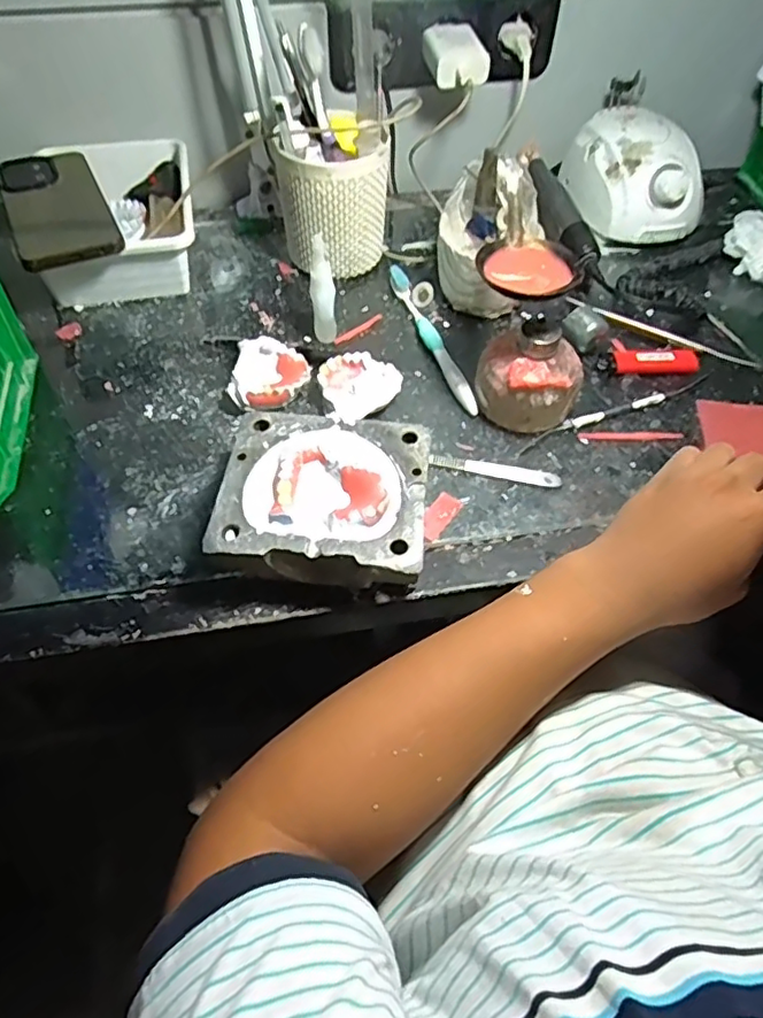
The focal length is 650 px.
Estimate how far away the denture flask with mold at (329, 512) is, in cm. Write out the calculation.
Edges: (212, 509), (425, 509)
True size across the line of sight ~ 13.9 cm
Size in the image = 425 - 212 = 213 px
Depth = focal length * true size / size in the image = 650 * 13.9 / 213 = 42.4 cm
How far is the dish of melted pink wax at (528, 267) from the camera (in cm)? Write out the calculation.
Edges: (477, 270), (579, 270)
True size across the line of sight ~ 7.0 cm
Size in the image = 579 - 477 = 102 px
Depth = focal length * true size / size in the image = 650 * 7.0 / 102 = 44.6 cm
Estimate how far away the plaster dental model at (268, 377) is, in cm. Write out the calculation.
Edges: (231, 373), (311, 373)
True size across the line of sight ~ 6.2 cm
Size in the image = 311 - 231 = 80 px
Depth = focal length * true size / size in the image = 650 * 6.2 / 80 = 50.4 cm
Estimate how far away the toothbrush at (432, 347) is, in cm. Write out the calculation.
Edges: (390, 266), (476, 417)
True size across the line of sight ~ 14.6 cm
Size in the image = sqrt((476 - 390)**2 + (417 - 266)**2) = 174 px
Depth = focal length * true size / size in the image = 650 * 14.6 / 174 = 54.5 cm
